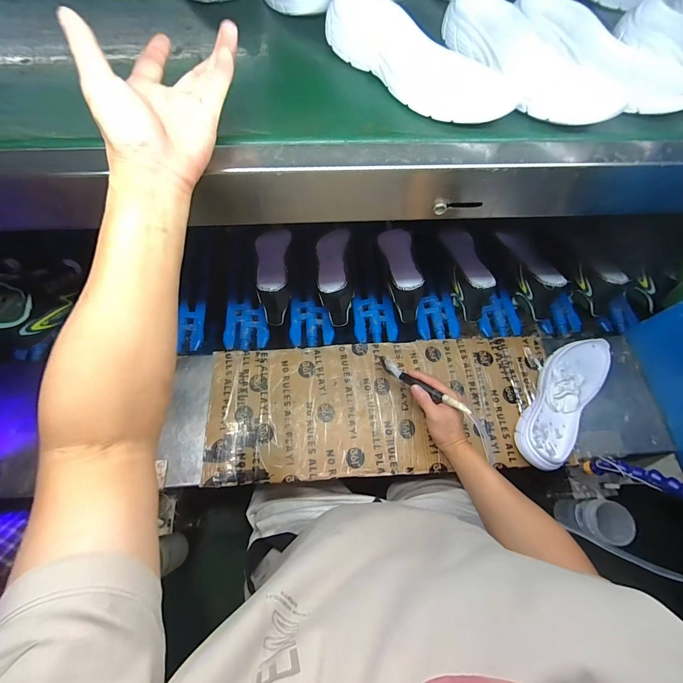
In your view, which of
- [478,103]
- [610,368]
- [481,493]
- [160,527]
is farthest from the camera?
[610,368]

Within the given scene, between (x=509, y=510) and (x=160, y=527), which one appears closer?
(x=509, y=510)

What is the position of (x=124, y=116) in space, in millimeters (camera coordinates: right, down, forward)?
(-175, -181, 266)

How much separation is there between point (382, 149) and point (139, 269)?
272 millimetres

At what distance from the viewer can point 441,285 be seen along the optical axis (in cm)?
80.1

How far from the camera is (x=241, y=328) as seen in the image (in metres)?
0.73

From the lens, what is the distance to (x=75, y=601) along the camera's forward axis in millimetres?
193

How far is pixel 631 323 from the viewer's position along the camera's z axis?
2.720ft

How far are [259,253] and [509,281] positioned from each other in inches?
23.50

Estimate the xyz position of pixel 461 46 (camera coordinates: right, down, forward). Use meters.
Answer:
(0.158, -0.391, 0.438)

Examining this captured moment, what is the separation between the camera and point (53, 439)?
26.5 cm

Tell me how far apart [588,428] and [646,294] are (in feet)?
1.43

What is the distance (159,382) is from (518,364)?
654 mm

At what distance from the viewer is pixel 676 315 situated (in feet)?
2.24

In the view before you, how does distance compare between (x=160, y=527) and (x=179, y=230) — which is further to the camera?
(x=160, y=527)

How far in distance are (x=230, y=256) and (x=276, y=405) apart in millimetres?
375

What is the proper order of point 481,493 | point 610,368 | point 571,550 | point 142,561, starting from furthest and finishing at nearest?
1. point 610,368
2. point 481,493
3. point 571,550
4. point 142,561

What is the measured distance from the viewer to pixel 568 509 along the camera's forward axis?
0.70 m

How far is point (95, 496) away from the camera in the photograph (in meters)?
0.25

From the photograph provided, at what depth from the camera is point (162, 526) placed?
58.7cm

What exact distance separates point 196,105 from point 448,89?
0.28 metres

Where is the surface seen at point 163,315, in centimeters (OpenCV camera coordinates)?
(-16.0, -2.3, 30.2)
